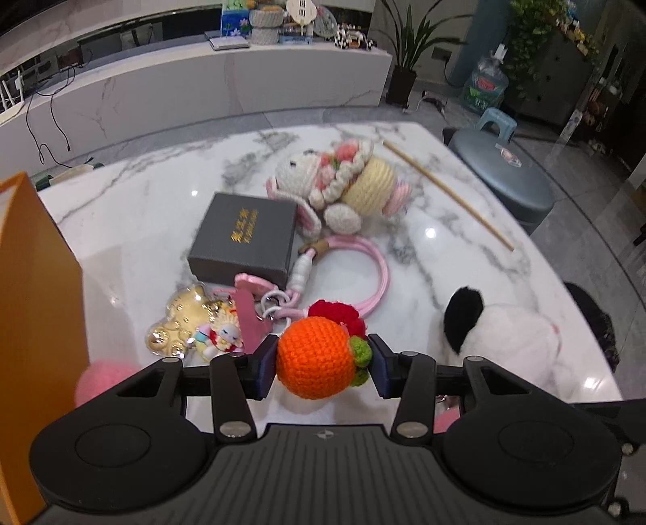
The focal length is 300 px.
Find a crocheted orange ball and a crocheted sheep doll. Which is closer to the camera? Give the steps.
Crocheted orange ball: at (315, 362), depth ≈ 12.1 cm
Crocheted sheep doll: at (348, 185), depth ≈ 23.3 cm
Compare the depths: 12.1 < 23.3
Answer: crocheted orange ball
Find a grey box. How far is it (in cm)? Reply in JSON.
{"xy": [243, 234], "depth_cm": 22.1}
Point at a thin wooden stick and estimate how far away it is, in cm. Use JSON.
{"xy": [391, 146], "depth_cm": 39.0}
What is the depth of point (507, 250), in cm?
31.8
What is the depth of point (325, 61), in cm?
109.6
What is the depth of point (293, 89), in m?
1.16
